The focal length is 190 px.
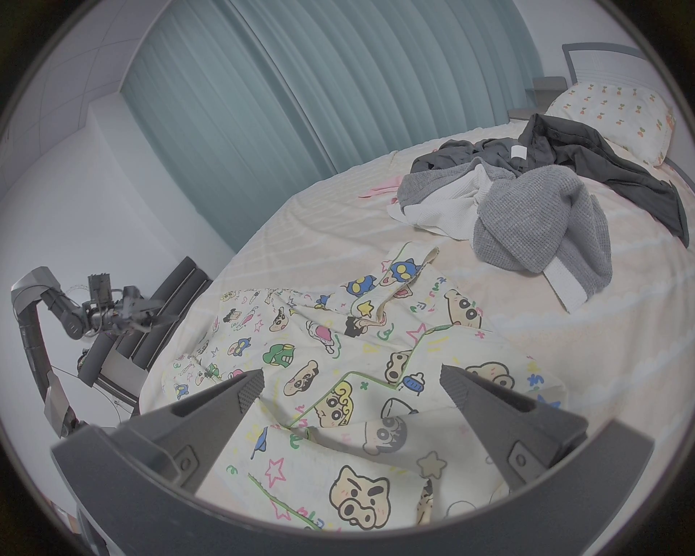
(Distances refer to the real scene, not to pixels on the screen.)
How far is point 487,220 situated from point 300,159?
1.470m

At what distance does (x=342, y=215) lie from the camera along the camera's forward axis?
1.677ft

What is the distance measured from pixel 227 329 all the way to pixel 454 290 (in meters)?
0.434

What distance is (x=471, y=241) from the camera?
0.224m

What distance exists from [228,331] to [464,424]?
423 mm

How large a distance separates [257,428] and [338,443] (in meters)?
0.102

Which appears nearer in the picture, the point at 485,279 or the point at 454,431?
the point at 454,431

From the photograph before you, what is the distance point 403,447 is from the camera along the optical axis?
11.3 centimetres

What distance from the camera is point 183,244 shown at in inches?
63.59

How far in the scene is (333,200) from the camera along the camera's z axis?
2.204 ft

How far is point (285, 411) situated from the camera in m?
0.171

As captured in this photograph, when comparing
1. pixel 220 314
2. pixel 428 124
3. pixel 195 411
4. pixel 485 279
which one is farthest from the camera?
pixel 428 124

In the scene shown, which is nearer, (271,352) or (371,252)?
(271,352)

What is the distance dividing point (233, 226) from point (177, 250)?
0.677 meters

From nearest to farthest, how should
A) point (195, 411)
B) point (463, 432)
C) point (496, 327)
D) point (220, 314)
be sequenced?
point (195, 411)
point (463, 432)
point (496, 327)
point (220, 314)

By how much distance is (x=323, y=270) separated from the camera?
35.2cm

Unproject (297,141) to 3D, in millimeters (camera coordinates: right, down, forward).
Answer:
(-364, -1001, 1161)

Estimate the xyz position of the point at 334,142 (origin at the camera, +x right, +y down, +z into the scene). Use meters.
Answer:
(-0.087, -0.942, 1.130)

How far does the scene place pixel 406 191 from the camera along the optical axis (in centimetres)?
31.6

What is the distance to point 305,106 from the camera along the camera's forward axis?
96.3 cm

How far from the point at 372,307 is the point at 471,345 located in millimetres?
107

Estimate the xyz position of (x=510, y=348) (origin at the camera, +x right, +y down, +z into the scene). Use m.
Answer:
(0.126, 0.055, 0.112)

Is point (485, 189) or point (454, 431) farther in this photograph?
point (485, 189)
